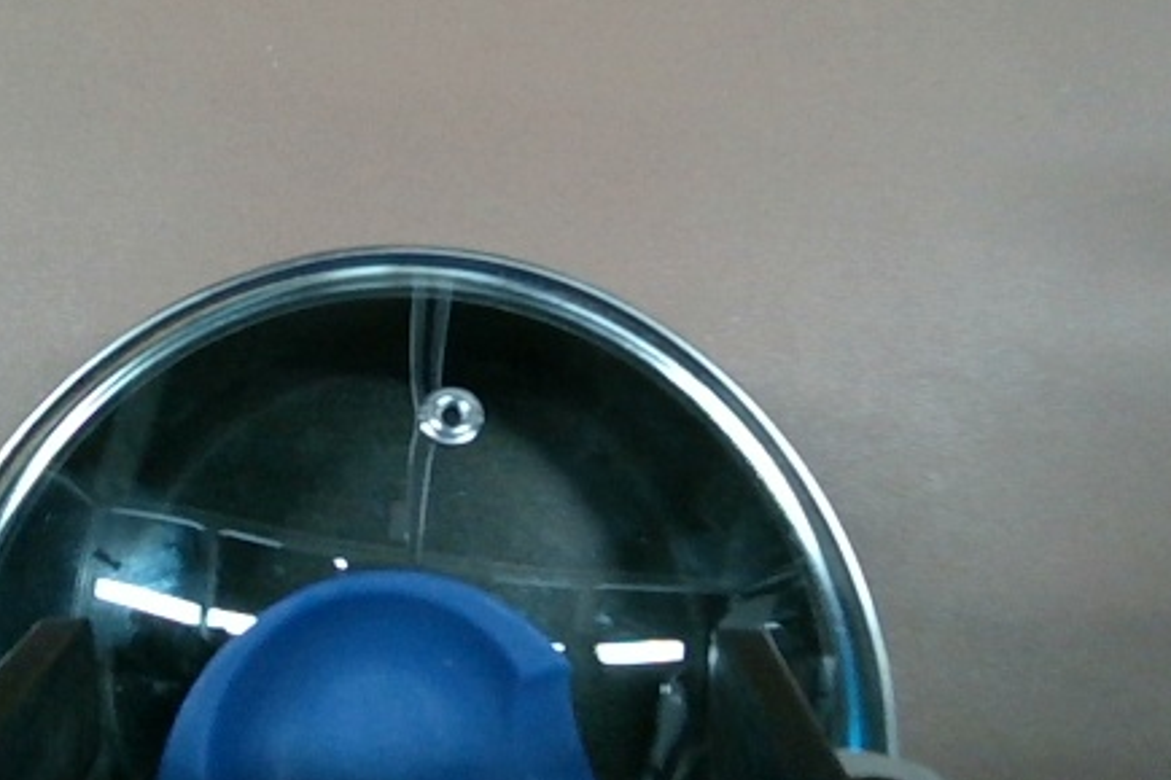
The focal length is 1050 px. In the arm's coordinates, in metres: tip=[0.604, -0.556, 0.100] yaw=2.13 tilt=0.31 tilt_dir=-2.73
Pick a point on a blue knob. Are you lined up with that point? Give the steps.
Blue knob: at (375, 767)
Where the gripper would land: (406, 688)
Gap right in the picture ~ -0.003 m
Gap up in the picture ~ -0.005 m
Picture right, in the arm's axes = (cos(yaw), sin(yaw)) = (cos(2.13), sin(2.13)) = (-0.531, 0.848)
Picture up, in the arm's axes = (-sin(yaw), cos(yaw)) = (-0.848, -0.531)
Move = gap right * picture right + gap up * picture up = -0.003 * (-0.531, 0.848) + (-0.005) * (-0.848, -0.531) = (0.006, 0.000) m
New position = tip + move = (0.604, -0.556) + (0.006, 0.000) = (0.610, -0.556) m
Distance to move = sqrt(0.006**2 + 0.000**2) = 0.006 m
Lined up (within 0.02 m)? 0.006 < 0.02, so yes
